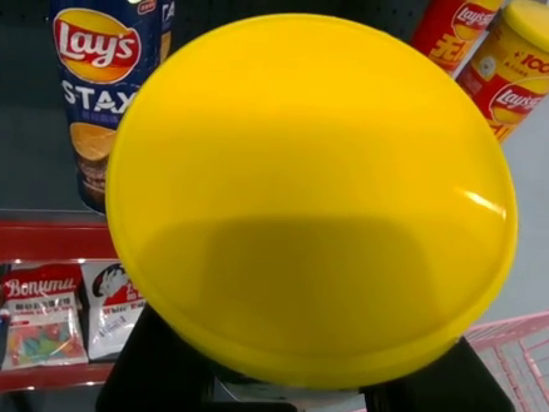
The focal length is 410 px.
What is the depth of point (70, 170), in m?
0.394
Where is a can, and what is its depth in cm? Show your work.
Location: (537, 48)
Edge pixels: (491, 32), (548, 91)
Apparent span = sqrt((548 - 491)^2 + (91 - 32)^2) = 82 px
Actual span ≈ 6.9 cm
Depth = focal length * actual span / apparent span = 410 * 6.9 / 82 = 34.5 cm
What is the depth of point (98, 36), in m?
0.234
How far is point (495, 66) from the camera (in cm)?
34.1
